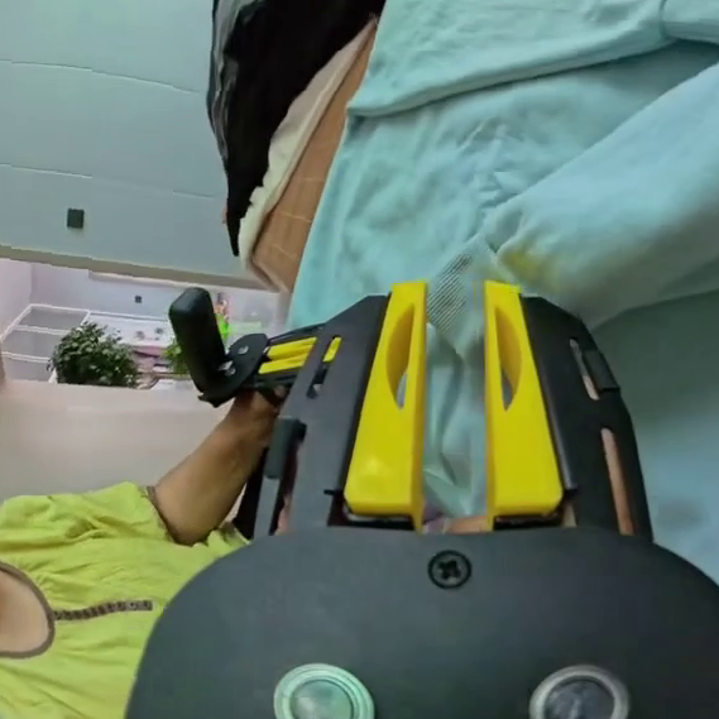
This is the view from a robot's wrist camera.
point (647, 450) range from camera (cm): 13.0
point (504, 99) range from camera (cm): 20.6
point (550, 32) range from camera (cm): 15.1
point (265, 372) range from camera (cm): 33.4
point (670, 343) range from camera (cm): 12.2
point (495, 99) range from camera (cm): 21.4
